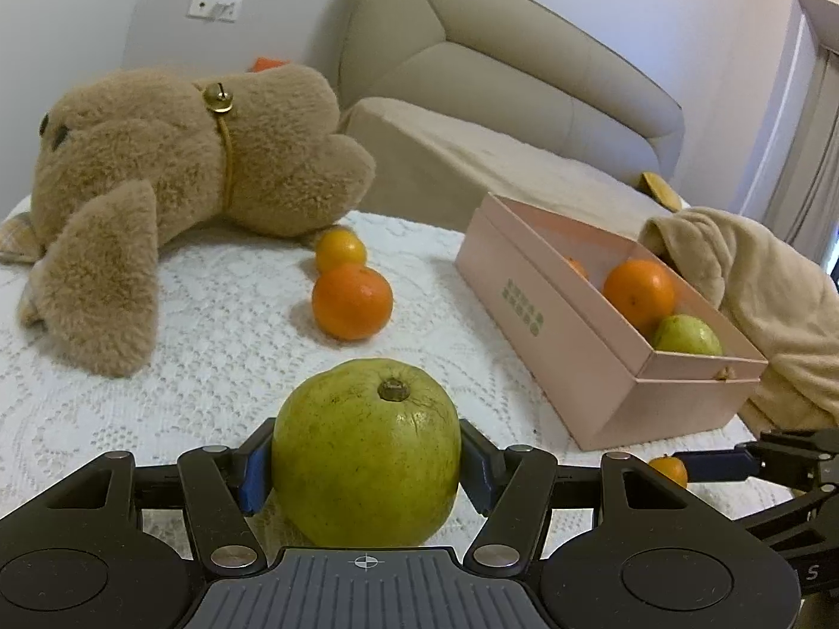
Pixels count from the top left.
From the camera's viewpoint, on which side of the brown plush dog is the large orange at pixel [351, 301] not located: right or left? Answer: left
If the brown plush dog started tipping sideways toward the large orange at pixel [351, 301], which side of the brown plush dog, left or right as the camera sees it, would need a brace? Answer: right
